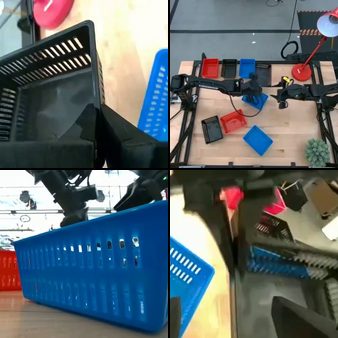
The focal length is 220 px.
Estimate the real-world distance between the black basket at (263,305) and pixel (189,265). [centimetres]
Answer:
13.2cm
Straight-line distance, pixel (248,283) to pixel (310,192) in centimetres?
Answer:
378.9cm
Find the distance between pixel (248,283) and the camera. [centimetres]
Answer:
23.8cm
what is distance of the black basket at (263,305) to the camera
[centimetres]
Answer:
24.3cm
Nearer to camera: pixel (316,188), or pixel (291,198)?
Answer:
pixel (291,198)
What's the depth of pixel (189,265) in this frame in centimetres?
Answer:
31.0cm
